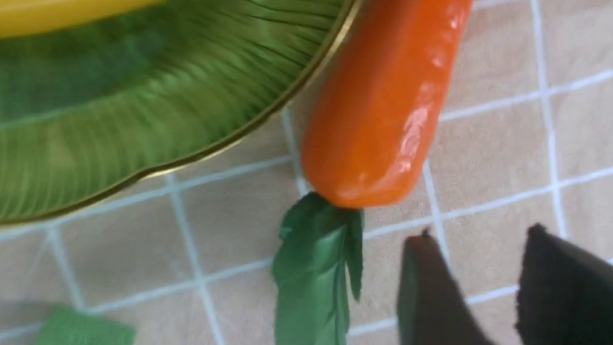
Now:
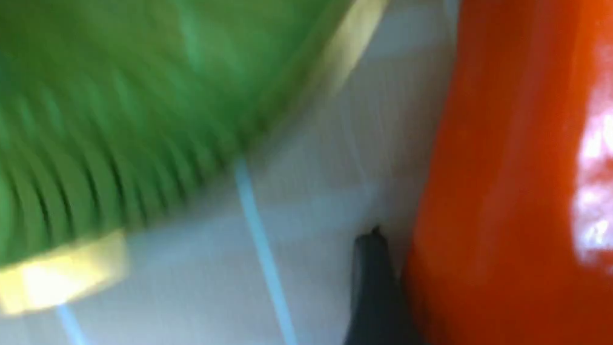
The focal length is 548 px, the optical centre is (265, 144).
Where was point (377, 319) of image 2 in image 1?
on the gripper
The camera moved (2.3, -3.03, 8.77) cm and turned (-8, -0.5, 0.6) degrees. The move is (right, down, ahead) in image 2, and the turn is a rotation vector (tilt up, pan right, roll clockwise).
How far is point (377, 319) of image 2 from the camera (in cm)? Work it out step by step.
Match in image 1: it moves with the camera, so can't triangulate
Depth by eye ≈ 8.4 cm
